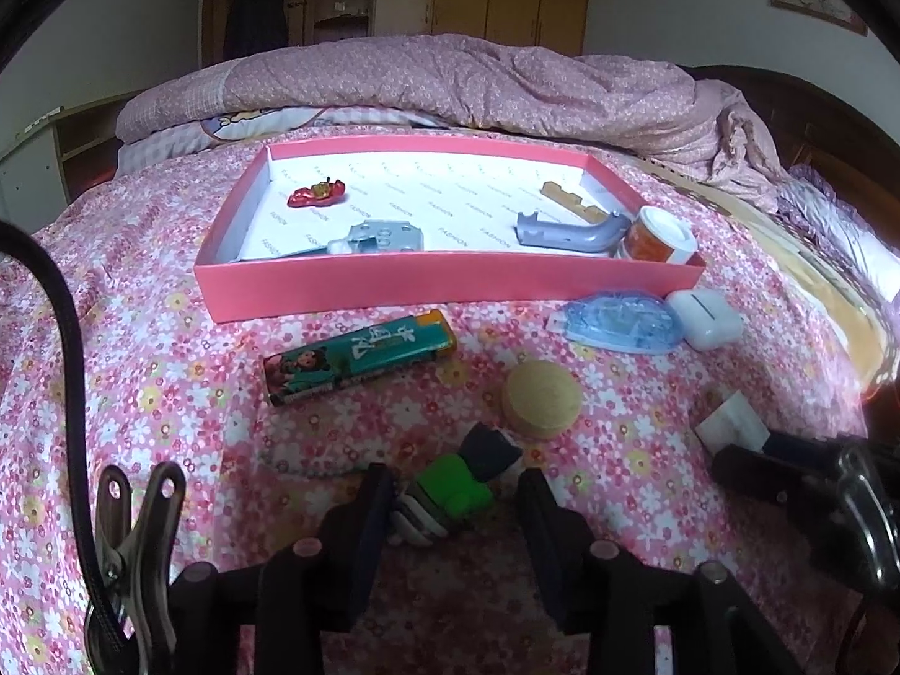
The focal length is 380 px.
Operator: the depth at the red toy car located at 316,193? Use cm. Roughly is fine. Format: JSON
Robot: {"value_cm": 21}
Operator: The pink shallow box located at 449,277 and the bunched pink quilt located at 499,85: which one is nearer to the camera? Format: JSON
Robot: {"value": "pink shallow box"}
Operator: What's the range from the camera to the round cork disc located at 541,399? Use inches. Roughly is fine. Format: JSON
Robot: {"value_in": 5}
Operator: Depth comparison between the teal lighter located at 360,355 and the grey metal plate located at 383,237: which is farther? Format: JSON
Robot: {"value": "grey metal plate"}
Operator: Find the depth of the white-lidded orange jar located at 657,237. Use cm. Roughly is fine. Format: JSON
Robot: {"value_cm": 18}
